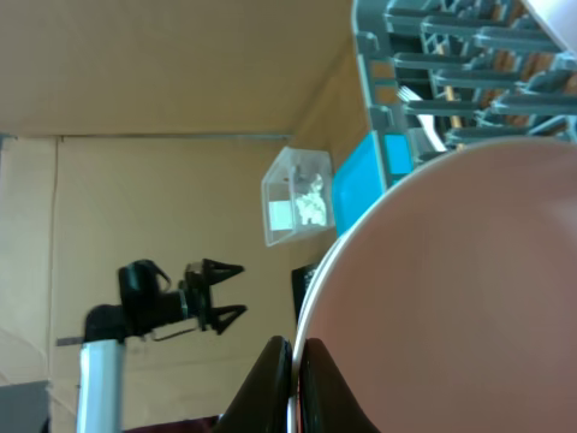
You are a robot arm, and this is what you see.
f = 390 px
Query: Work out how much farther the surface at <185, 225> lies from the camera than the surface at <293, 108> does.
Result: 0.153 m
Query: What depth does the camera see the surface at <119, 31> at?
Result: 0.634 m
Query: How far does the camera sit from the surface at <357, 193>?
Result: 0.704 m
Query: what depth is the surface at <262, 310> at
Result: 1.177 m
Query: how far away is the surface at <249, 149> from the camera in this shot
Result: 1.201 m
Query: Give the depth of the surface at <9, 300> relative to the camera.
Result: 1.043 m
